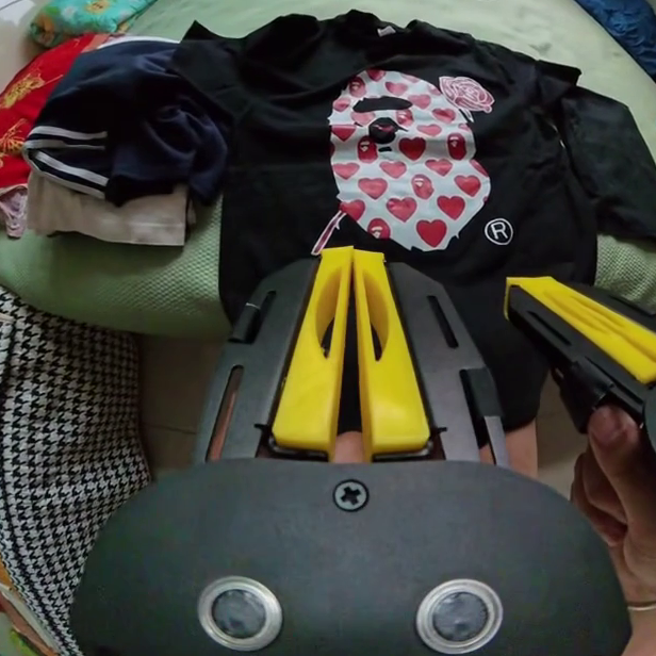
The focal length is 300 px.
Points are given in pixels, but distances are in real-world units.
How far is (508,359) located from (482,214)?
0.187 metres

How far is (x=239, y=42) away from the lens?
0.359 m

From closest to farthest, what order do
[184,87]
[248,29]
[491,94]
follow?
[184,87]
[491,94]
[248,29]

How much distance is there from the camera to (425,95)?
366 millimetres

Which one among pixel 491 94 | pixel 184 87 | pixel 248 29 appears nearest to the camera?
pixel 184 87

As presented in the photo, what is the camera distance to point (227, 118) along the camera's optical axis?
0.352 metres

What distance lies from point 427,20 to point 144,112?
24.54 inches

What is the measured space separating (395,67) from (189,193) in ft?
1.325

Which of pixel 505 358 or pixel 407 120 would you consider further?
pixel 407 120

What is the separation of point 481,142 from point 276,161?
0.304 m

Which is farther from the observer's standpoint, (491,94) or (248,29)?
(248,29)

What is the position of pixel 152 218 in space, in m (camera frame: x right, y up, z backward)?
(-0.237, 0.134, -0.344)

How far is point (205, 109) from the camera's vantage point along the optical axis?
13.12 inches

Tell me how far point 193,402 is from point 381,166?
0.749 metres

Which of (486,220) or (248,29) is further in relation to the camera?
(248,29)

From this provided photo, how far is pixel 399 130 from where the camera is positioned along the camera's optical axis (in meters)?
0.358

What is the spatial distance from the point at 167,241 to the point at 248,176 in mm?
142

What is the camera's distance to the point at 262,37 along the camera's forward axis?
33.2 centimetres

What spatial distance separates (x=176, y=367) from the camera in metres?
0.798

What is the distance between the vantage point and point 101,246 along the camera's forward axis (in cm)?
36.7

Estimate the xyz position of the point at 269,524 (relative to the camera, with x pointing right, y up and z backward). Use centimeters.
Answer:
(-1.2, -3.9, -5.2)

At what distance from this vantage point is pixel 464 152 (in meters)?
0.350

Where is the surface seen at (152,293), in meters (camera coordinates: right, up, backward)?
(-0.247, 0.039, -0.382)
